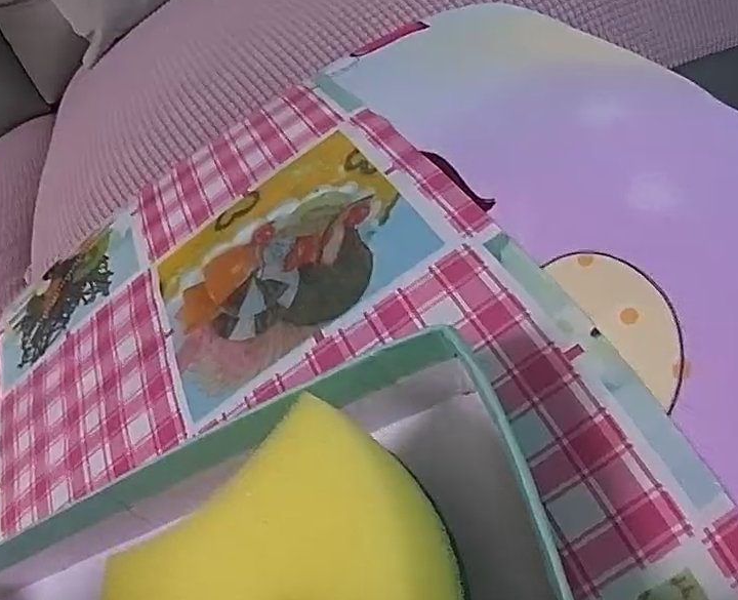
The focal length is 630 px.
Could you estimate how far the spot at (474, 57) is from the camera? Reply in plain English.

The distance between the lens and the spot at (474, 57) is 316 mm.

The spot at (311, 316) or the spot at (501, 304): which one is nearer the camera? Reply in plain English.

In the comparison between the spot at (311, 316) and the spot at (501, 304), the closer to the camera is the spot at (501, 304).

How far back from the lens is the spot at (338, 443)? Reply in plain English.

The distance from the camera to the spot at (338, 443) is 136 mm.

